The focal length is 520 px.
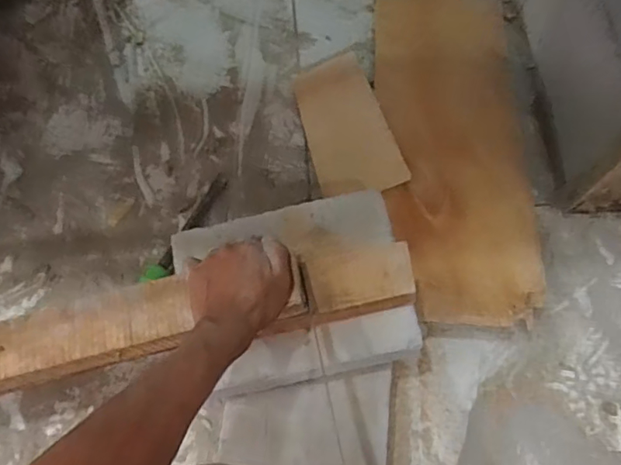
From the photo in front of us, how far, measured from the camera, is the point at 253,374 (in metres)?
0.567

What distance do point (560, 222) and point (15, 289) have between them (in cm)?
80.4

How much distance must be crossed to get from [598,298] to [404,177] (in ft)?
1.060

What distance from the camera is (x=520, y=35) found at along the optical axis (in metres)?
0.899

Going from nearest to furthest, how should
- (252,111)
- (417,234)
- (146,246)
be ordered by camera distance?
(417,234) < (146,246) < (252,111)

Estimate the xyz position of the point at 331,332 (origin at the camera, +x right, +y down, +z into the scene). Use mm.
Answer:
(23, 111, 577)

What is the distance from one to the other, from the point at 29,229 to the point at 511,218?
2.306 ft

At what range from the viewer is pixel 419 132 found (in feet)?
2.541

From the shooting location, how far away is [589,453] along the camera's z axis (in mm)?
658

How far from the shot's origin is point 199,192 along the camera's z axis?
2.668 ft

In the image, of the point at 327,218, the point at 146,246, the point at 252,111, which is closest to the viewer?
the point at 327,218

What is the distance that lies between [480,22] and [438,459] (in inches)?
27.32

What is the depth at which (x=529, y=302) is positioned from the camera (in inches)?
25.89

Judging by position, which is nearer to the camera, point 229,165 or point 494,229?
point 494,229

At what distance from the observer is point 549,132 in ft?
2.720

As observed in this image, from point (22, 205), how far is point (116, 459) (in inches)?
23.88

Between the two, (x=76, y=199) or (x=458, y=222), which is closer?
(x=458, y=222)

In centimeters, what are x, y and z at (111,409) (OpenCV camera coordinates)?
(-13.7, 12.2, 36.0)

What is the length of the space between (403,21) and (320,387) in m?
0.640

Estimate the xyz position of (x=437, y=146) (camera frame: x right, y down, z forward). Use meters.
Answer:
(0.187, -0.127, 0.762)

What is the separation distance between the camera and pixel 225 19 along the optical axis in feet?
3.072

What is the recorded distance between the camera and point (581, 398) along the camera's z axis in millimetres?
677

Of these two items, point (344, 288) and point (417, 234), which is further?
point (417, 234)
